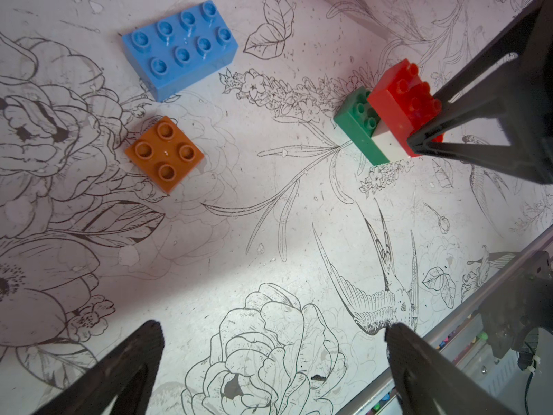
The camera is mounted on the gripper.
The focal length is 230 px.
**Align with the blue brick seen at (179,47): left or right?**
left

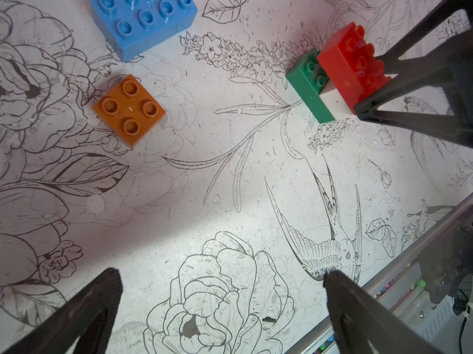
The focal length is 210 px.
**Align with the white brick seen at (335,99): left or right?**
right

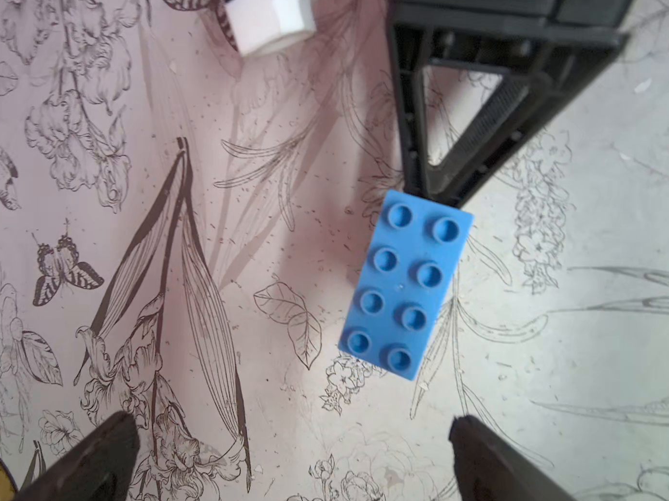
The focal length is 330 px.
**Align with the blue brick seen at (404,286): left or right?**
right

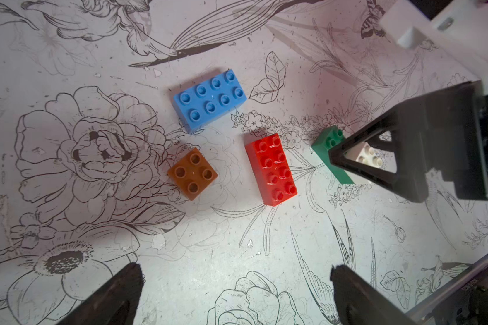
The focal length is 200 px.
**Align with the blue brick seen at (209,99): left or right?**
left

